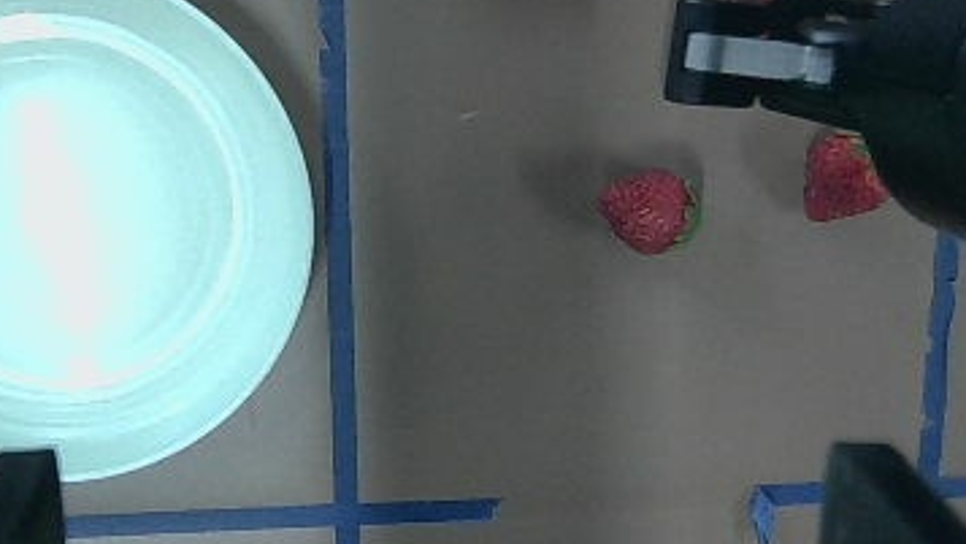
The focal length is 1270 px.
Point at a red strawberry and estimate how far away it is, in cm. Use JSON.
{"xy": [648, 209], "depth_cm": 45.7}
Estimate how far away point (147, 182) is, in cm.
47.5
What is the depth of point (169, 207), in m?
0.477
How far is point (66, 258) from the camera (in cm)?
48.1
